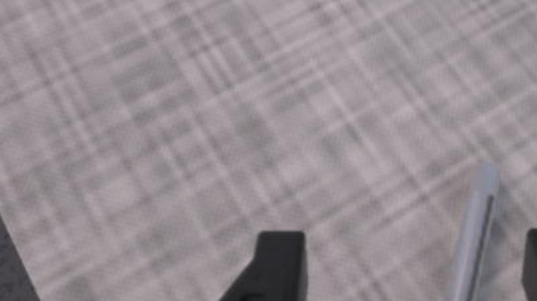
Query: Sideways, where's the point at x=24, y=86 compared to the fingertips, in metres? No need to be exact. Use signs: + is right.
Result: -0.12
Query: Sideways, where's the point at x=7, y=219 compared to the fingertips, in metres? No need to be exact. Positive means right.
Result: -0.11
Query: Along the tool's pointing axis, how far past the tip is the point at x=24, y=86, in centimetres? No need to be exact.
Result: 10
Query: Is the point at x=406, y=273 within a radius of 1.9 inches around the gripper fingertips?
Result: no
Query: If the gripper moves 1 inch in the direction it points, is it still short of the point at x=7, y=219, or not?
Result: yes
